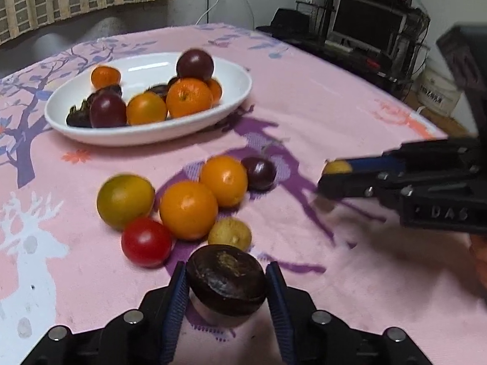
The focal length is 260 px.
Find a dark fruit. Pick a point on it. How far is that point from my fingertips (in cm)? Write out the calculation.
Where the fingertips would meet: pixel (225, 273), depth ≈ 13.1 cm
Dark fruit: pixel (227, 280), depth ≈ 10.4 cm
Forward = object depth - fingertip depth = 10.4 - 13.1 = -2.7 cm
Right of the fingertips ≈ 0.1 cm
Down from the fingertips ≈ -0.4 cm
Distance = √(forward² + right² + down²) = √((-2.7)² + 0.1² + (-0.4)²) = 2.7 cm
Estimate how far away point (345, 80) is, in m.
0.40
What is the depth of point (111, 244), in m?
0.16
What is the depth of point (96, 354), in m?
0.06
